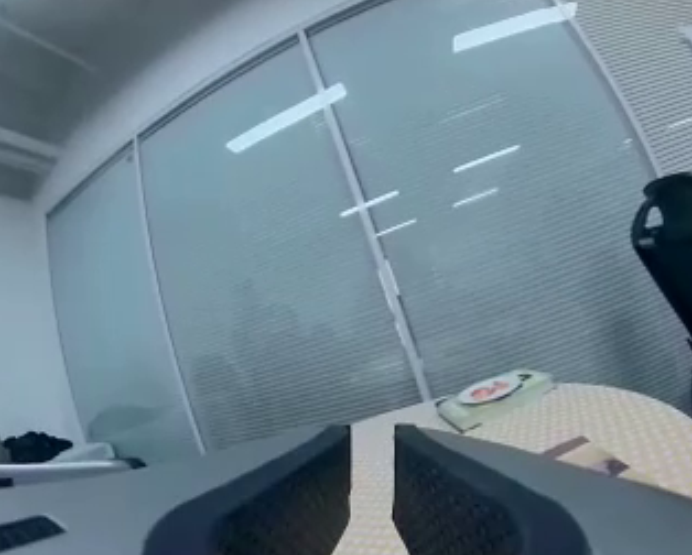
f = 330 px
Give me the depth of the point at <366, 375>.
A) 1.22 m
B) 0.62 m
A) 1.22 m
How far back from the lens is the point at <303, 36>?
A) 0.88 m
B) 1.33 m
B) 1.33 m
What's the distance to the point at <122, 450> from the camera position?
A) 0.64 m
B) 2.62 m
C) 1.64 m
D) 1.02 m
C) 1.64 m
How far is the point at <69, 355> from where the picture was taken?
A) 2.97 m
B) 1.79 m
B) 1.79 m
